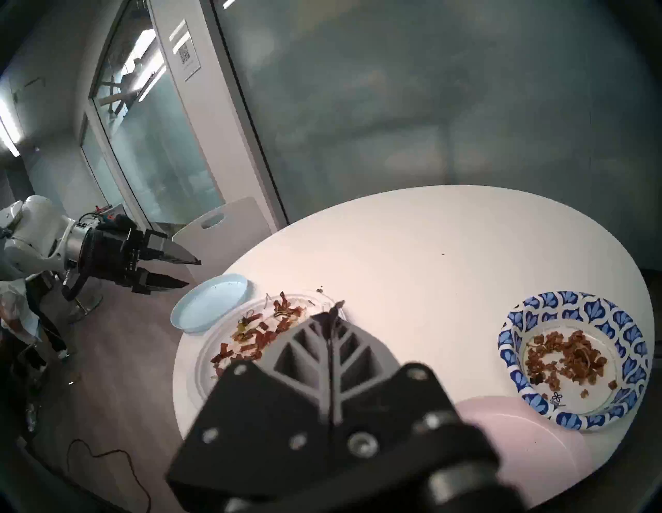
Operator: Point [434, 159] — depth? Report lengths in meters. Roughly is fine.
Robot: 0.87 meters
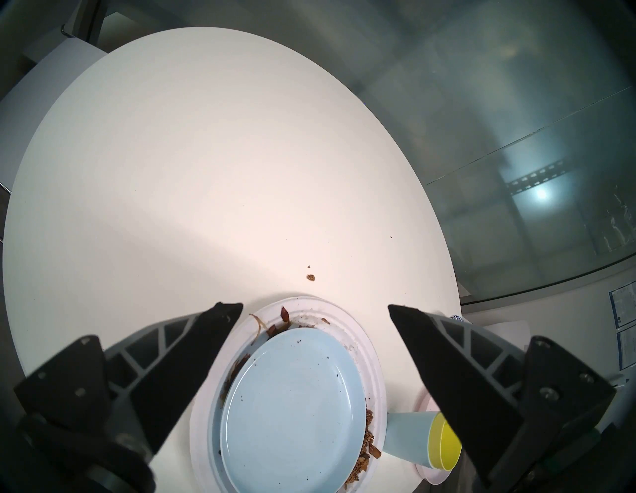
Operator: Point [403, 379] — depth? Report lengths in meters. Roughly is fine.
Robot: 0.38 meters
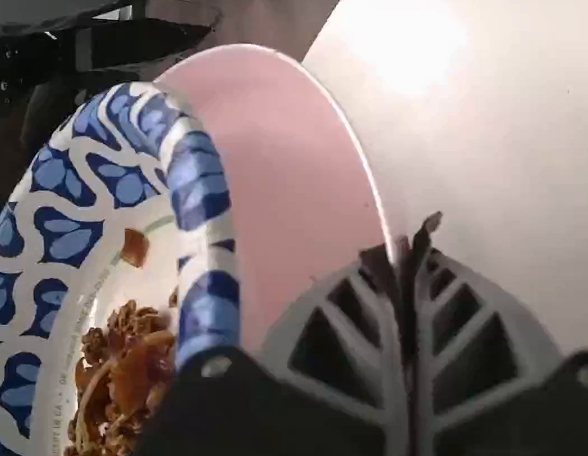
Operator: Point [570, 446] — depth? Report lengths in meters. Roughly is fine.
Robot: 0.06 meters
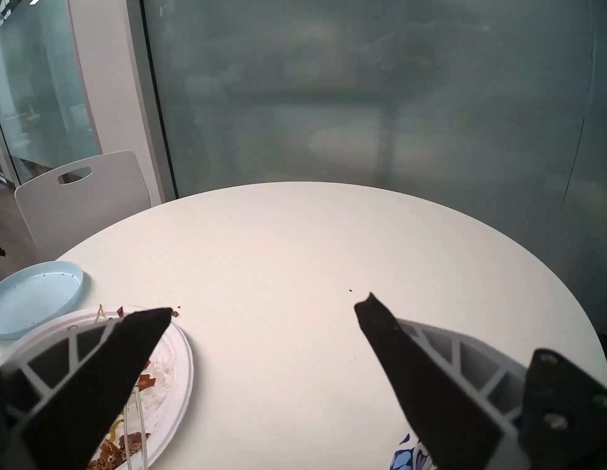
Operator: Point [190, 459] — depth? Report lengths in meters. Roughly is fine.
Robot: 0.24 meters
